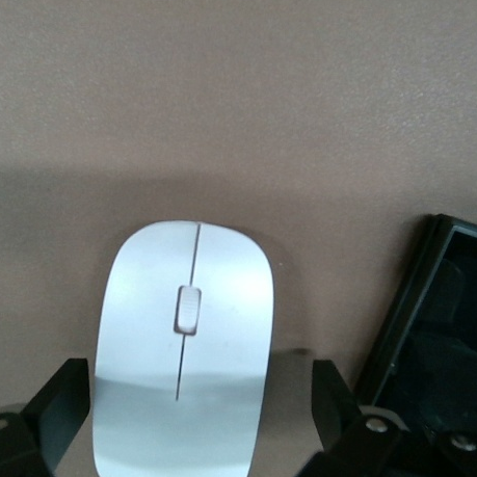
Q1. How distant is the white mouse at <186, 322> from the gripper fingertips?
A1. I estimate 2.0 inches.

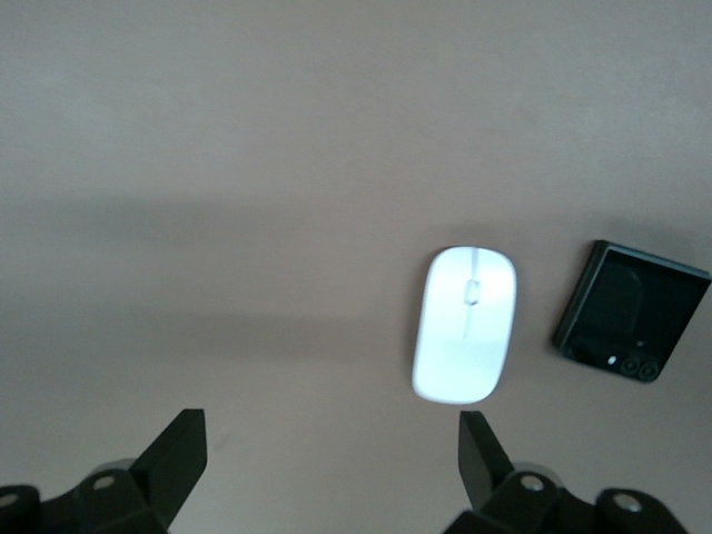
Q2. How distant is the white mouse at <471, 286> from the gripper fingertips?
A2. I estimate 5.7 inches.

